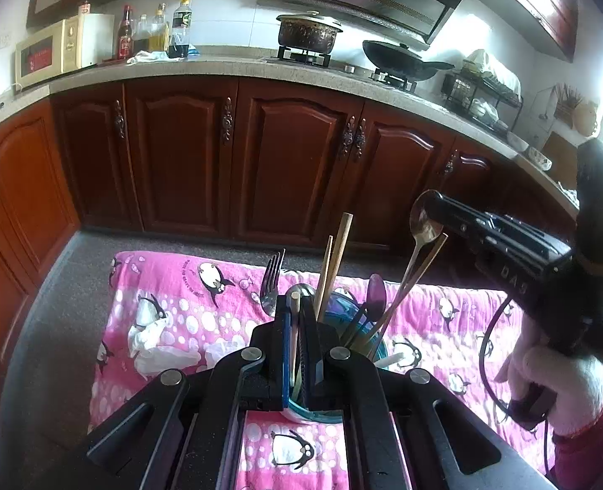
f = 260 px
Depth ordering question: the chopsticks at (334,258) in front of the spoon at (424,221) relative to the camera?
no

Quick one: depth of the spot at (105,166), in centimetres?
76.7

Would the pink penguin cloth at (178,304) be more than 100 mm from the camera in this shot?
yes

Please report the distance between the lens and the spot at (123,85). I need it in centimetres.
57.7

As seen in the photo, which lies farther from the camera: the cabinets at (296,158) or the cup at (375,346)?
cabinets

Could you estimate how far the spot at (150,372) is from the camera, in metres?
0.241

